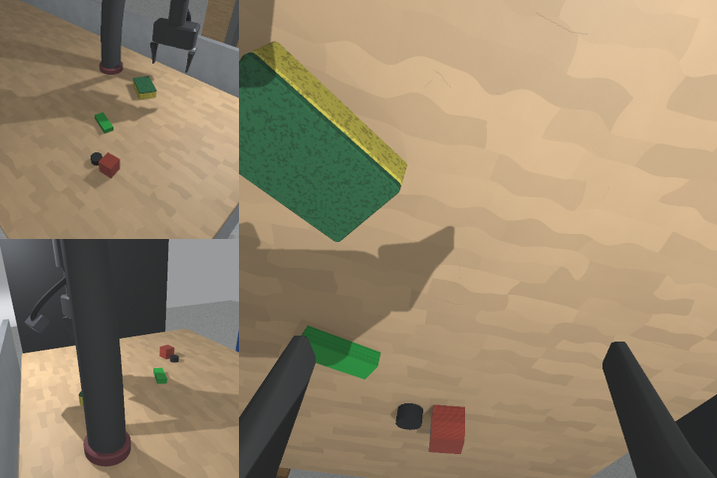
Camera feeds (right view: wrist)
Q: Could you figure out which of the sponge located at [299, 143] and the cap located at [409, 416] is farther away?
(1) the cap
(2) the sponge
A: (1) the cap
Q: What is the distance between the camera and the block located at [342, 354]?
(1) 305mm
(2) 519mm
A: (1) 305mm
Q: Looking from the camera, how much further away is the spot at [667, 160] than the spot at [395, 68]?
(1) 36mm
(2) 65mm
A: (1) 36mm
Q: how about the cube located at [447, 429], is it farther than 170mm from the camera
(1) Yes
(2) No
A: (1) Yes
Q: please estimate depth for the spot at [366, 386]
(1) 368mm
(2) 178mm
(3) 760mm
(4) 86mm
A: (1) 368mm
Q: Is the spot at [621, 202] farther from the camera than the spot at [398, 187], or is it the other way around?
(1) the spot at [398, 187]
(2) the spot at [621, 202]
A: (2) the spot at [621, 202]
